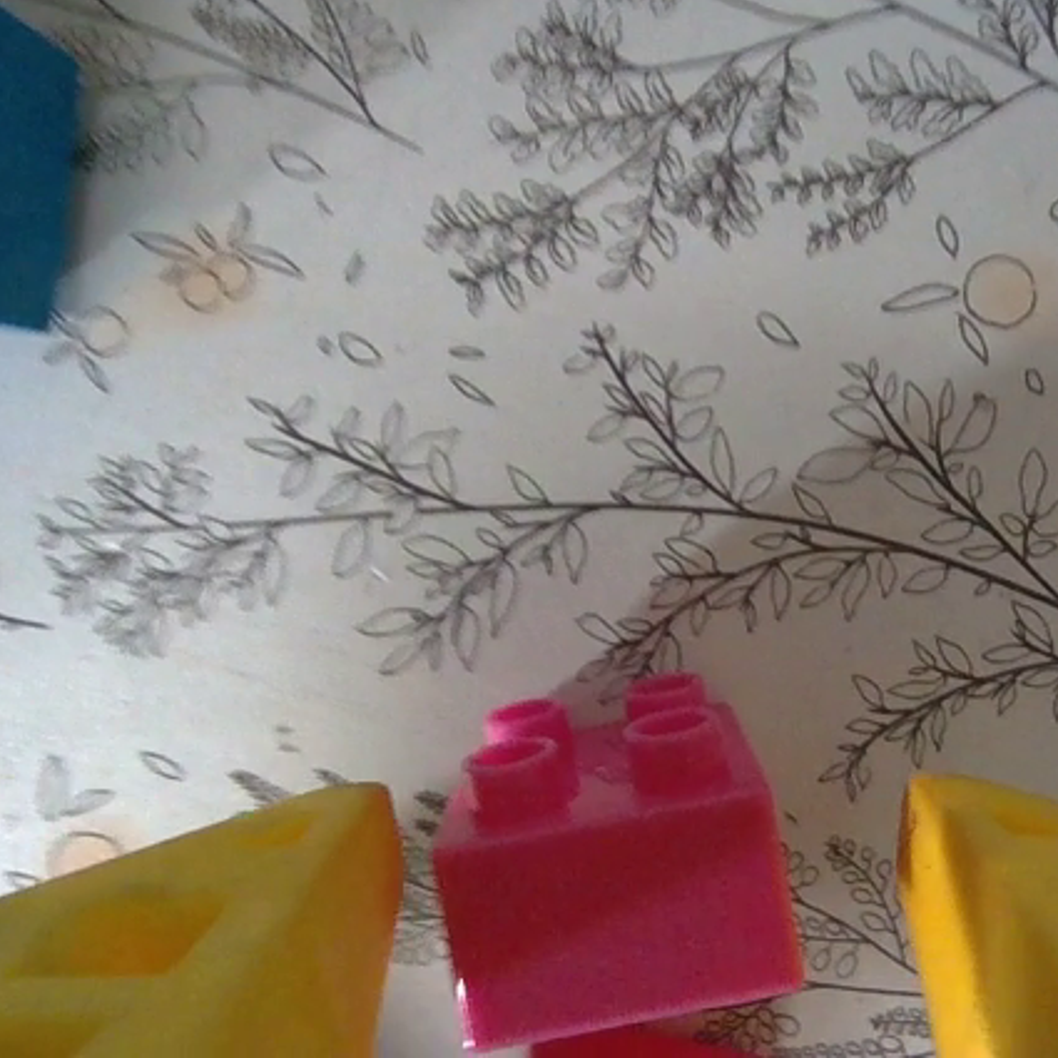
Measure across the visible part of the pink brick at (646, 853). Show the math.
True span ≈ 3.0 cm
Edges: (439, 893), (776, 829)
Span in the image = √((776 - 439)² + (893 - 829)²) = 343 px
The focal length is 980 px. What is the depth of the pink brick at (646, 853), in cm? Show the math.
Depth = focal length · true span / span in the image = 980 · 3.0 / 343 = 8.6 cm
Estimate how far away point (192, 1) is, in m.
0.12
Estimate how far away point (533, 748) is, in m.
0.10
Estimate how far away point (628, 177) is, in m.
0.12
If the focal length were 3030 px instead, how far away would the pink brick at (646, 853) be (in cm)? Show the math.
Depth = focal length · true span / span in the image = 3030 · 3.0 / 343 = 26.5 cm
